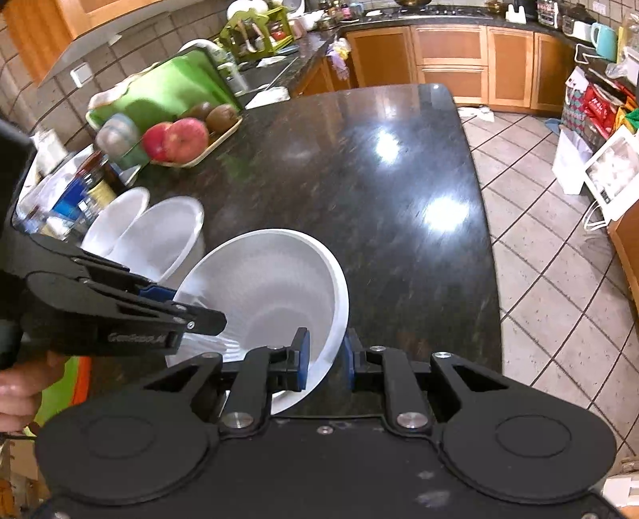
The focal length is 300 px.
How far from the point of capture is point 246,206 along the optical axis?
349 millimetres

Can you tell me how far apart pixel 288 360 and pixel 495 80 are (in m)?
2.64

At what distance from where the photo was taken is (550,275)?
1.15 meters

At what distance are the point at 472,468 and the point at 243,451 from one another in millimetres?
42

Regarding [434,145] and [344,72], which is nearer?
[434,145]

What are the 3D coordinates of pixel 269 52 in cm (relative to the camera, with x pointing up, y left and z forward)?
(127.6, 33.2, 144.9)

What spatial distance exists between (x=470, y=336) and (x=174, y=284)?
0.831ft

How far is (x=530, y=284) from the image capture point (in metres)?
1.16

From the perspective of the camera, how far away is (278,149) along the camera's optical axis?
413 mm

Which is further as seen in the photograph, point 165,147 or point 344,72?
point 344,72

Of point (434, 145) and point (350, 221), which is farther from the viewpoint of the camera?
point (434, 145)

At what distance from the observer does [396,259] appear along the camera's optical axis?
0.812 ft

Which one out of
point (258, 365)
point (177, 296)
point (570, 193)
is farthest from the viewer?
point (570, 193)

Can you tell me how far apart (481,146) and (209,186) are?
2.04 metres

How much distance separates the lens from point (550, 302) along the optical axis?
3.529 feet

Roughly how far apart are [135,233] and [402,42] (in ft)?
7.69

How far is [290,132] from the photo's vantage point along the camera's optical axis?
1.430ft

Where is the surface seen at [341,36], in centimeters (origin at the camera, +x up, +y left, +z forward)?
(169.6, -12.5, 174.9)

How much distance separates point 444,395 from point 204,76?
67.6 cm

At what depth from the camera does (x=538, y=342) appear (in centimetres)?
100.1

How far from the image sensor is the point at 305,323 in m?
0.19

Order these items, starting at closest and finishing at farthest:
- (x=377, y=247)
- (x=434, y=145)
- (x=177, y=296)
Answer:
1. (x=177, y=296)
2. (x=377, y=247)
3. (x=434, y=145)

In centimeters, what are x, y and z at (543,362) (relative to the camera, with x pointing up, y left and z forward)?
(-41.0, -91.5, 94.8)
